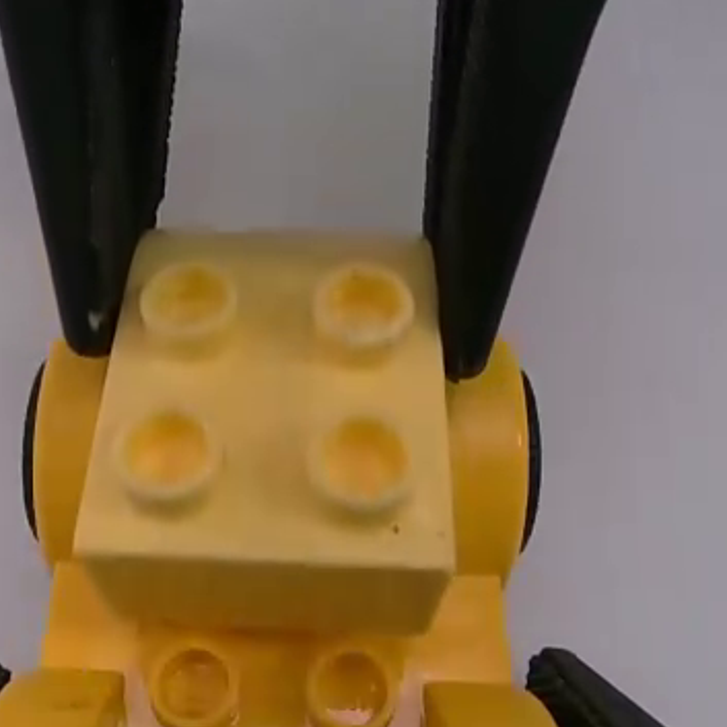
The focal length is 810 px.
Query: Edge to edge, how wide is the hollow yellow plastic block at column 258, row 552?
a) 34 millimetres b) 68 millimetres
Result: a) 34 millimetres
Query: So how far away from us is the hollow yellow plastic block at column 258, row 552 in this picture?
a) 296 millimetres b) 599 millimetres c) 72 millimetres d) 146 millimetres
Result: c) 72 millimetres
